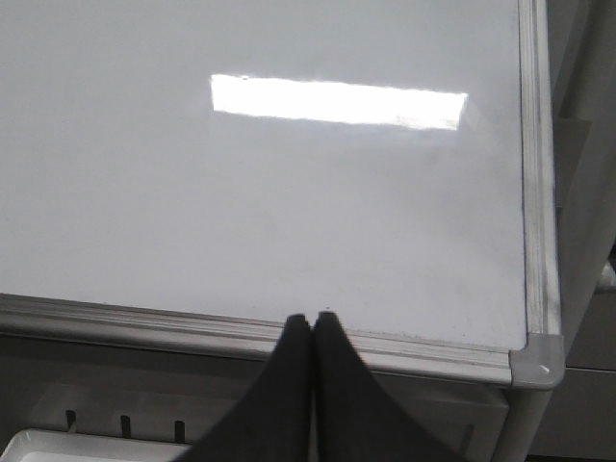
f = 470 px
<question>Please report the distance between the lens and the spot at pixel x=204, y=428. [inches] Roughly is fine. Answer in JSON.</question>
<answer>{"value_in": 14}</answer>
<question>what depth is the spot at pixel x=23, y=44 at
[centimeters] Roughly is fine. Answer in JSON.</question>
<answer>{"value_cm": 31}</answer>
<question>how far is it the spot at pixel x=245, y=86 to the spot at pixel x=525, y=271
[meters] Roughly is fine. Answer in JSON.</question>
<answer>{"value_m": 0.21}</answer>
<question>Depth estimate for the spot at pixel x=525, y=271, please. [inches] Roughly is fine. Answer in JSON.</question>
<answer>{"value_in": 11}</answer>
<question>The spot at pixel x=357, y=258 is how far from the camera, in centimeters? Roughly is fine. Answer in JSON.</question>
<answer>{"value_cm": 28}</answer>
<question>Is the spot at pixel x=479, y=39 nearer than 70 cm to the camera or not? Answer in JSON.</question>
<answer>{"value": true}</answer>
